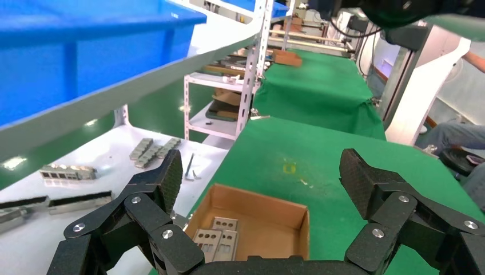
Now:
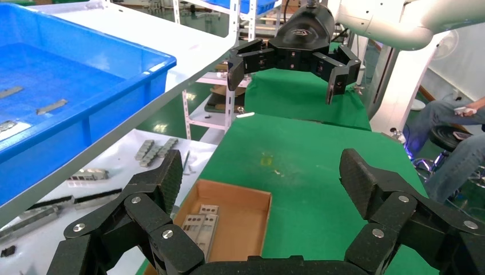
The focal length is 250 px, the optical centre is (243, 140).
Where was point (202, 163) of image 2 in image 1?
[210, 168]
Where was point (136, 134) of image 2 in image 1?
[132, 131]
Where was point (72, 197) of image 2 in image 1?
[47, 199]
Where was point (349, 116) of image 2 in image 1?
[364, 130]
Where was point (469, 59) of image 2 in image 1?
[472, 85]
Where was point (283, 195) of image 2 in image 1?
[316, 210]
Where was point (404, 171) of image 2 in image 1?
[450, 190]
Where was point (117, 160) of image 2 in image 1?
[108, 159]
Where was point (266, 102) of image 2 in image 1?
[276, 110]
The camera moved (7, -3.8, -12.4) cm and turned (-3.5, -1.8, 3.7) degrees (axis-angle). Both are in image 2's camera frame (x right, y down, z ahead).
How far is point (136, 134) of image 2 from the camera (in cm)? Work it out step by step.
In image 1: (132, 131)
Lens distortion: small
With the camera's turn undone = (132, 131) rotated by (3.5, 1.8, -3.7) degrees = (140, 123)
Shift in y = 123 - 134 = -11 px
Pixels from centre = 123 - 140 = -17 px
Depth = (focal length * move down - pixels from centre * move ahead) / shift = (250 * (-3.8) - (-17) * (-12.4)) / (-11) = (-950 - 210.8) / (-11) = -1160.8 / (-11) = 105.5 cm
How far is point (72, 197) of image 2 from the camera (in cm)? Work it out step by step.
In image 1: (47, 199)
Lens distortion: small
With the camera's turn undone = (47, 199) rotated by (3.5, 1.8, -3.7) degrees = (65, 194)
Shift in x = 65 - 72 = -7 px, too small to triangulate
Estimated depth: about 71.6 cm
